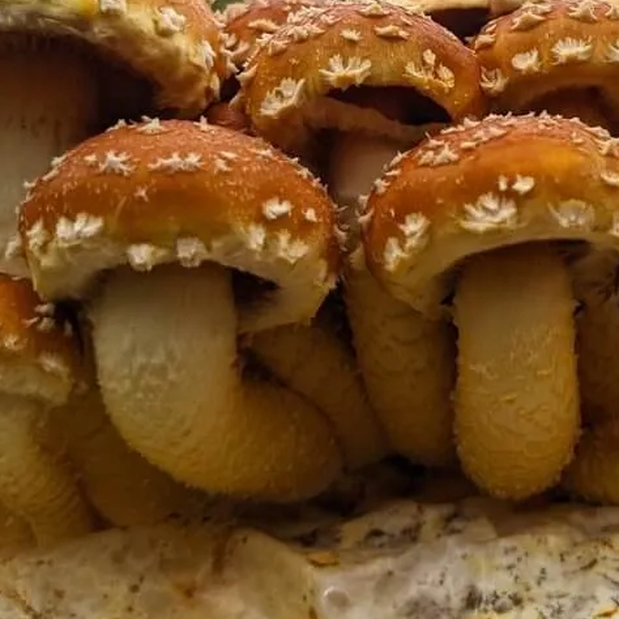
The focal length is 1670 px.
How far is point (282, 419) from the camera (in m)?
0.348
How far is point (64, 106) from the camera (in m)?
0.345
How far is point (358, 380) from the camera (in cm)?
36.0
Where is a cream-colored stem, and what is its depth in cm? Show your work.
Location: (515, 370)
Edges: (515, 247), (515, 498)
Apparent span = 498 - 247 = 251 px
Physical span ≈ 4.9 cm
Distance from the camera = focal length * physical span / apparent span = 1670 * 4.9 / 251 = 32.6 cm
